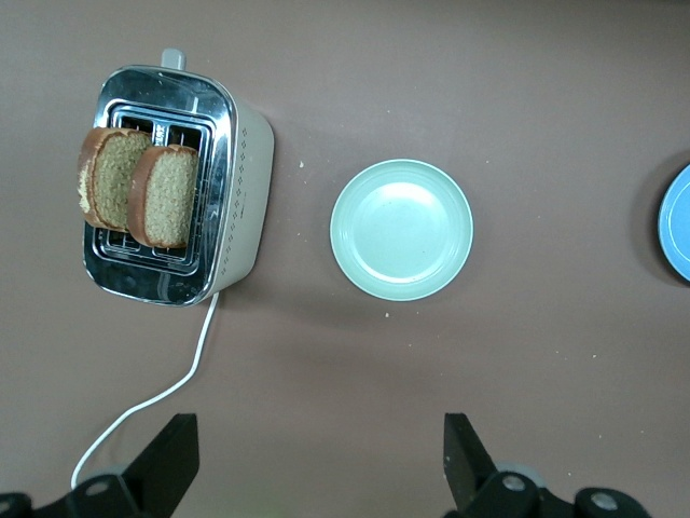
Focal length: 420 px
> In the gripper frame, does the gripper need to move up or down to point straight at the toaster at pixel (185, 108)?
Up.
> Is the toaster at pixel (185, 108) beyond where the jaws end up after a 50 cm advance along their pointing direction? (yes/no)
No.
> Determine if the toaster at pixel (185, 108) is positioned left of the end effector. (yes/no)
Yes.
